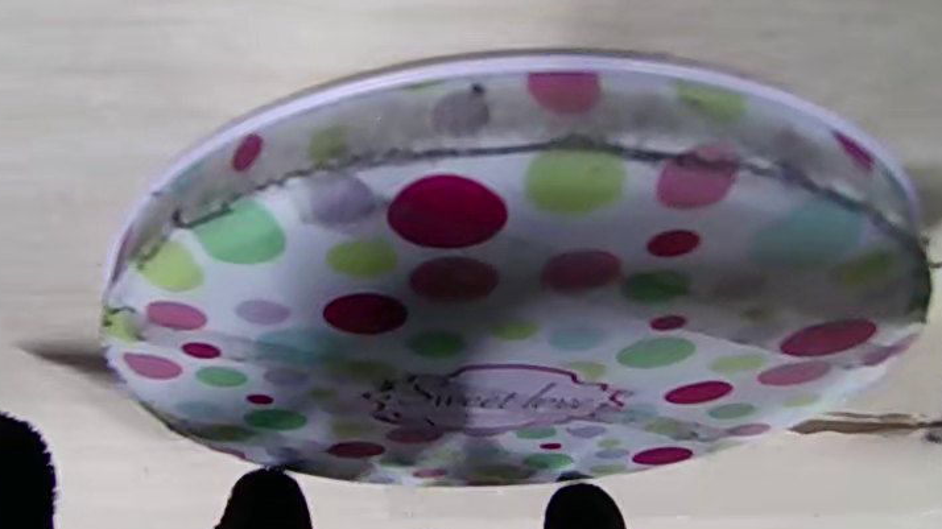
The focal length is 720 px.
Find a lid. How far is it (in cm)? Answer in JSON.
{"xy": [502, 276], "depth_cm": 7.6}
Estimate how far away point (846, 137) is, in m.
0.09
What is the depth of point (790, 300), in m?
0.10
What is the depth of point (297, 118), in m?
0.08
